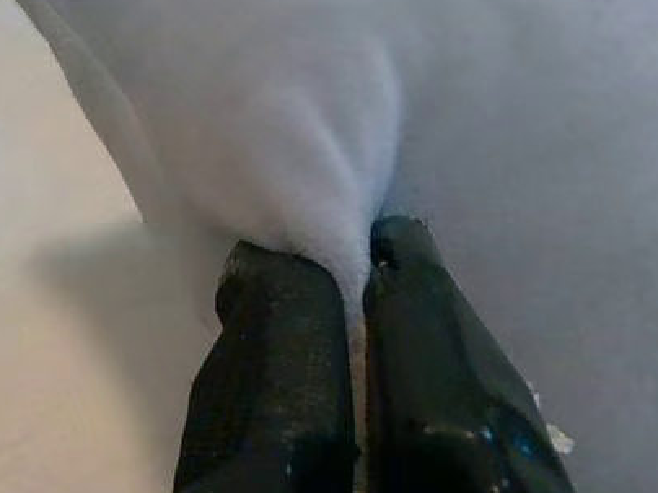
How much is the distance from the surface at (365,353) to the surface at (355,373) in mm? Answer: ~3 mm
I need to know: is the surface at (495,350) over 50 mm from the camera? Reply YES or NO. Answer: YES
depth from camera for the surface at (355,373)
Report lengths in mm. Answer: ~76 mm
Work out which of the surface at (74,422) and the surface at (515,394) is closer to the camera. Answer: The surface at (515,394)
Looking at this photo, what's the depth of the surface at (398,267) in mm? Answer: ~77 mm
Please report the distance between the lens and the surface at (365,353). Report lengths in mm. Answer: ~75 mm
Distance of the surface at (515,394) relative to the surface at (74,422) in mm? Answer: ~285 mm
